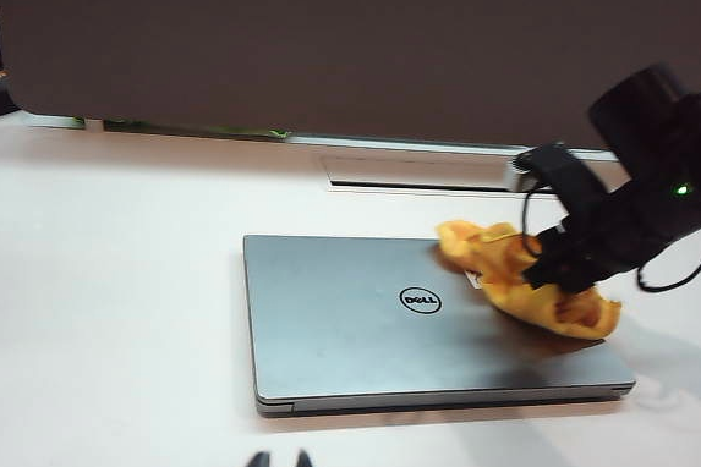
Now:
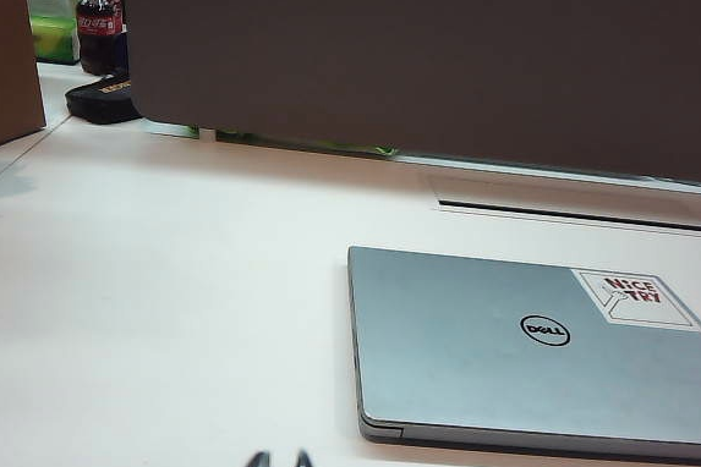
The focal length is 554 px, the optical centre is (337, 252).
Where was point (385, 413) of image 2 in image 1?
[278, 392]
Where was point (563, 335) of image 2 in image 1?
[435, 303]
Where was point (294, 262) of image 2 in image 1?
[191, 254]
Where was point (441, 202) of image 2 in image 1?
[333, 182]
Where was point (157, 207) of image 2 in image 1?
[45, 207]
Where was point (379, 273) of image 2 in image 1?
[272, 259]
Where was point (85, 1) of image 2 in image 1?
out of view
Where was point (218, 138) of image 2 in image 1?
[106, 128]
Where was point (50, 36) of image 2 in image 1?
out of view
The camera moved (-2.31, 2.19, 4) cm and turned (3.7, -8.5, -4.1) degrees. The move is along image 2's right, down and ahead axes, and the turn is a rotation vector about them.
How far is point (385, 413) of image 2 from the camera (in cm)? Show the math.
Same point in image 1: (278, 392)
Lens distortion: small
Without the rotation = (278, 392) rotated by (-3.7, 8.5, 4.1) degrees = (349, 428)
Shift in x = 349 - 385 = -36 px
Pixels from centre = 349 - 337 = 12 px
Depth = (focal length * move right - pixels from centre * move ahead) / shift = (554 * (-2.31) - 12 * 4) / (-36) = (-1279.74 - 48) / (-36) = -1327.74 / (-36) = 36.9 cm
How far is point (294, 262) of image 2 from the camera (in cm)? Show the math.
Same point in image 1: (191, 254)
Lens distortion: small
Without the rotation = (191, 254) rotated by (-3.7, 8.5, 4.1) degrees = (275, 282)
Shift in y = 282 - 262 = 20 px
Pixels from centre = 282 - 252 = 30 px
Depth = (focal length * move down - pixels from centre * move ahead) / shift = (554 * 2.19 - 30 * 4) / 20 = (1213.26 - 120) / 20 = 1093.26 / 20 = 54.7 cm
